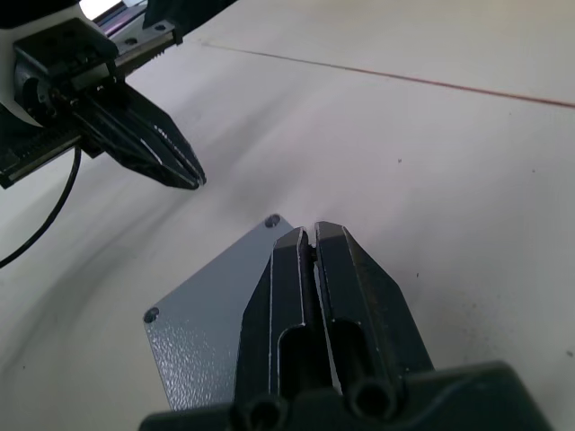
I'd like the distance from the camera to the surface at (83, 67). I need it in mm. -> 147 millimeters
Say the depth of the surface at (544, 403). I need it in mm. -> 127 millimeters
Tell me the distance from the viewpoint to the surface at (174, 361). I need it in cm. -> 11.5 centimeters
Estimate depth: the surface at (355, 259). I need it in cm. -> 7.5 centimeters
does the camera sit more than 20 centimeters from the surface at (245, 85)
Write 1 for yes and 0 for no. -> 1
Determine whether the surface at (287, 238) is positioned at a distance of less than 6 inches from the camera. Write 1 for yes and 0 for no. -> 1
